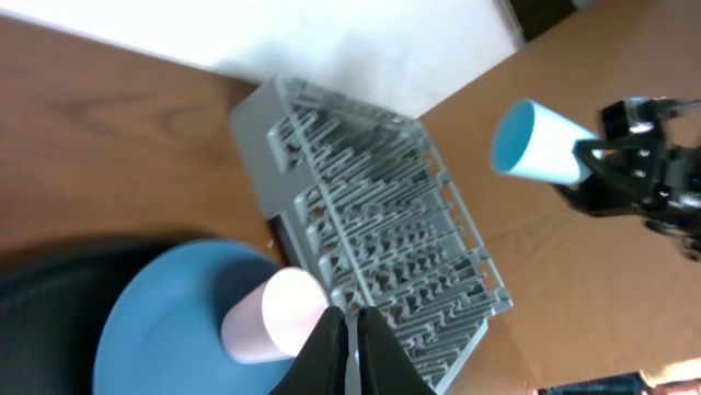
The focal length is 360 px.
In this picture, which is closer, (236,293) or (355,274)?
(236,293)

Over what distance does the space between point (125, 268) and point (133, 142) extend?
0.465 feet

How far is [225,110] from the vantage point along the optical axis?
0.503 metres

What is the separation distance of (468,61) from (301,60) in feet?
1.523

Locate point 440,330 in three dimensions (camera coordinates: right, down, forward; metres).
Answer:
(0.159, 0.241, 0.645)

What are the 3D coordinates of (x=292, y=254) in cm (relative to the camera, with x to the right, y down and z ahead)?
(-7.5, 7.0, 44.4)

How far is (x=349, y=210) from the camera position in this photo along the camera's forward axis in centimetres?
59.9

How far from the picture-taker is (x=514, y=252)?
94.6 cm

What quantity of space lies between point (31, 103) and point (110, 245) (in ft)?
0.504

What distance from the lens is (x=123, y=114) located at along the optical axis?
37.9 centimetres

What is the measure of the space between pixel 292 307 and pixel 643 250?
2.831 feet

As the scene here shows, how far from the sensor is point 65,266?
264 millimetres

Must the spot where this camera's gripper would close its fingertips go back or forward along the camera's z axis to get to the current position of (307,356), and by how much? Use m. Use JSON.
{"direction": "back", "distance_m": 0.027}

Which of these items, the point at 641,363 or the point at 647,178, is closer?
the point at 647,178

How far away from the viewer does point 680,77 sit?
2.462ft

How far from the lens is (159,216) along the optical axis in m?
0.355

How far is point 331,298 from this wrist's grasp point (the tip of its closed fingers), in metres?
0.324

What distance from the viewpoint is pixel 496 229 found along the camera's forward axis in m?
0.966

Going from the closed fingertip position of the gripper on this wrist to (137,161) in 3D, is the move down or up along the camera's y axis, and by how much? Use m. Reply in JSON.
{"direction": "up", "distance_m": 0.071}

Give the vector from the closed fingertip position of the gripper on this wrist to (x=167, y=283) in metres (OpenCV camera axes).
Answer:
(-0.161, 0.041, 0.211)

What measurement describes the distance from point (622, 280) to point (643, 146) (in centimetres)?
65.1

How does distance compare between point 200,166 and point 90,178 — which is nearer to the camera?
point 90,178

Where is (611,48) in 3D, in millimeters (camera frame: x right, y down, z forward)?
(595, -343, 810)

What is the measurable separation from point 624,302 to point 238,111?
3.075 ft

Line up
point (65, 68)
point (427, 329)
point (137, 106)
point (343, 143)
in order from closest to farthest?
point (65, 68) < point (137, 106) < point (427, 329) < point (343, 143)

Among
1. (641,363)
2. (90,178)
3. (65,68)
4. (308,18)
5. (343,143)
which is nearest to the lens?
(90,178)

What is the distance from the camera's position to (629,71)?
79.5 centimetres
